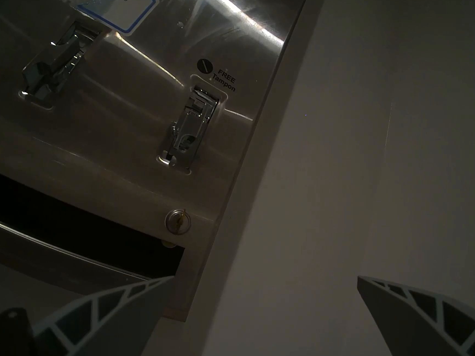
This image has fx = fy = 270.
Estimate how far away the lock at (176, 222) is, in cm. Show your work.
Real size ~ 2.2 cm
Edge pixels: (165, 225), (191, 220)
Size in pixels = sqrt((191 - 165)**2 + (225 - 220)**2) = 26 px
Distance from the camera = focal length * real size / size in pixels = 270 * 2.2 / 26 = 22.8 cm
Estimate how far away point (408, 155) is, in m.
0.445
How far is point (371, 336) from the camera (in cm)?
37.2
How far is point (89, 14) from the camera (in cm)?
20.0
